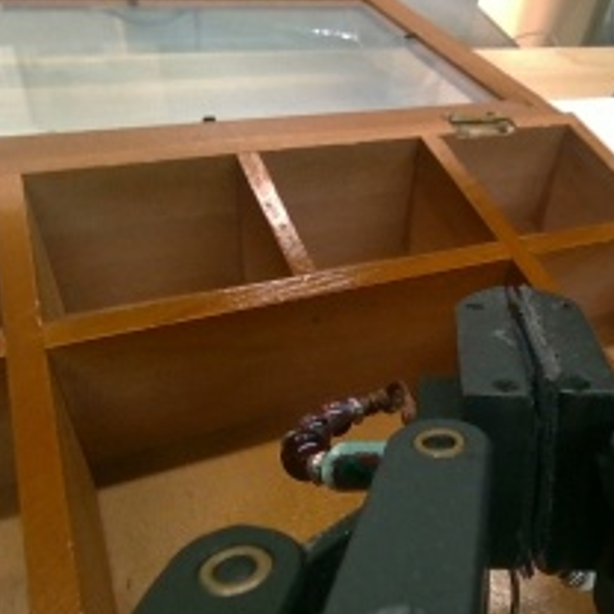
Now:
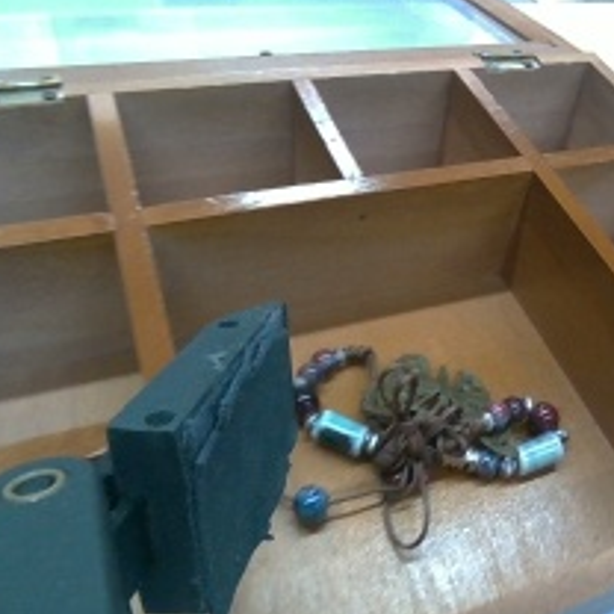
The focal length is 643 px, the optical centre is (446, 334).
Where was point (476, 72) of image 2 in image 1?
[446, 139]
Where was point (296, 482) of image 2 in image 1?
out of view
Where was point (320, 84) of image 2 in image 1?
[268, 156]
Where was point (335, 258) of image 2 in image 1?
[283, 363]
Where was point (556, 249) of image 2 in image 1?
hidden
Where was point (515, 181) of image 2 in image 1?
[489, 270]
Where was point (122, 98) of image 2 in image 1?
[32, 181]
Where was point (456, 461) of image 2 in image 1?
hidden
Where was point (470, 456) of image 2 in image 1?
hidden
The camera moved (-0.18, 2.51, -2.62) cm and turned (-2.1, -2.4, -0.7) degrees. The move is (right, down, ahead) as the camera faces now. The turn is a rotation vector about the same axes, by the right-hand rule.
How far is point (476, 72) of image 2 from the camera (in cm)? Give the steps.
Same point in image 1: (446, 139)
Lens distortion: small
With the camera's turn undone = (446, 139) rotated by (2.1, 2.4, 0.7) degrees = (476, 113)
Disparity in y = 113 - 72 = 41 px
Pixels from centre = 113 - 334 = -221 px
Depth = (focal length · move down - pixels from centre · move ahead) / disparity = (643 · 2.51 - (-221) · (-2.62)) / 41 = (1613.93 - 579.02) / 41 = 1034.91 / 41 = 25.2 cm
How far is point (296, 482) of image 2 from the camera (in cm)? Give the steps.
Same point in image 1: out of view, so can't triangulate
Depth ≈ 18.0 cm
